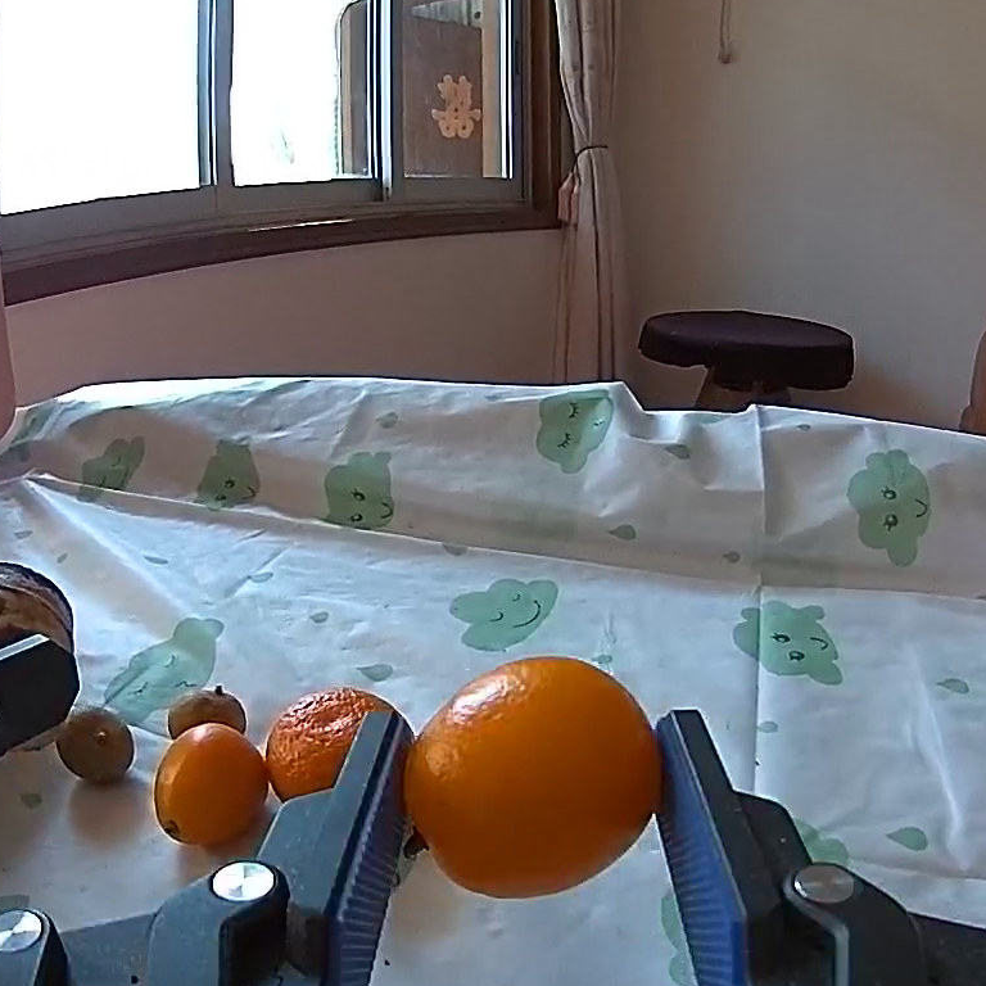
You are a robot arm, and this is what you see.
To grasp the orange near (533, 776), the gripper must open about 3.6 centimetres.
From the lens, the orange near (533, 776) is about 10.2 centimetres away.
